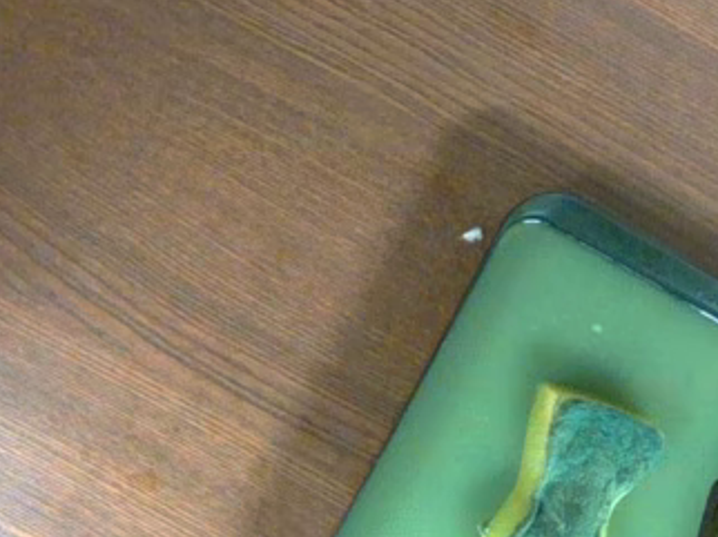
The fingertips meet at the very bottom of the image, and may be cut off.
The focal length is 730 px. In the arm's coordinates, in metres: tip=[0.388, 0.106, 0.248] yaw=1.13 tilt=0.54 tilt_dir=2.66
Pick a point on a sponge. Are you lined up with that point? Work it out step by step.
Sponge: at (594, 448)
Spot straight below the gripper: (335, 382)
Gap right in the image ~ 0.118 m
Gap up in the image ~ -0.028 m
Image right, in the arm's axes = (cos(yaw), sin(yaw)) = (cos(1.13), sin(1.13)) = (0.427, 0.904)
Image up, in the arm's axes = (-sin(yaw), cos(yaw)) = (-0.904, 0.427)
Move = gap right * image right + gap up * image up = 0.118 * (0.427, 0.904) + (-0.028) * (-0.904, 0.427) = (0.076, 0.095) m
Target = tip + move = (0.388, 0.106) + (0.076, 0.095) = (0.464, 0.201) m
Length of the move = sqrt(0.076**2 + 0.095**2) = 0.122 m
Lined up (within 0.02 m)? 0.122 >= 0.02, so no
